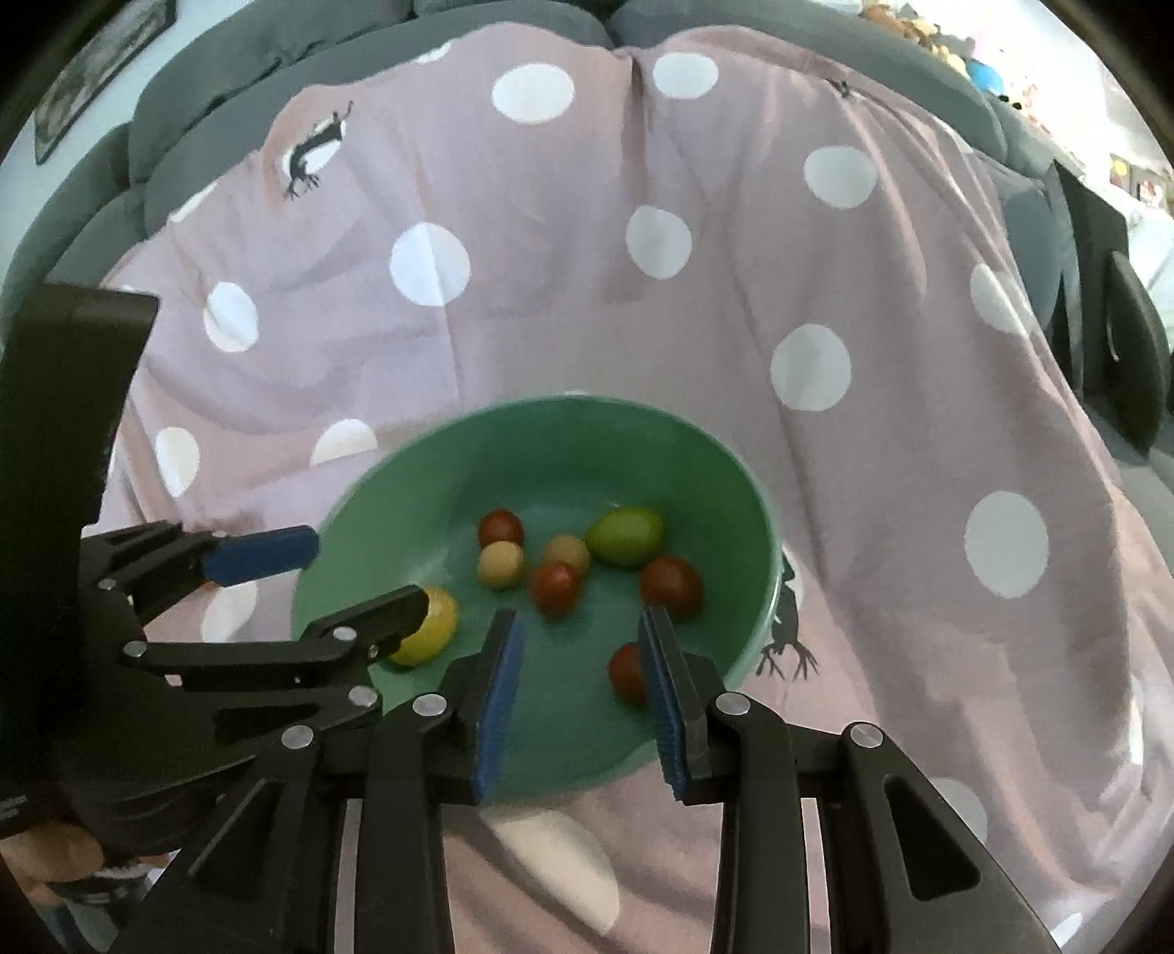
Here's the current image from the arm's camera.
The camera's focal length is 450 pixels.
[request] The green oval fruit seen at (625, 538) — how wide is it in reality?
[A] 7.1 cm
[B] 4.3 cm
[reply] B
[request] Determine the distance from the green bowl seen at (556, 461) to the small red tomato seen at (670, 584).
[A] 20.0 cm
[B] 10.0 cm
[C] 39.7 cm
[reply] B
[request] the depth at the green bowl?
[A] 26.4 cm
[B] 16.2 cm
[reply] A
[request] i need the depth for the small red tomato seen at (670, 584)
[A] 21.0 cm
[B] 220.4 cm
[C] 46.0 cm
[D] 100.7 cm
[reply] A
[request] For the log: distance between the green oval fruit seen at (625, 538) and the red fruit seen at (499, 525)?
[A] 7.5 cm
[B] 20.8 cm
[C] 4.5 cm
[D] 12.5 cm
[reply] A
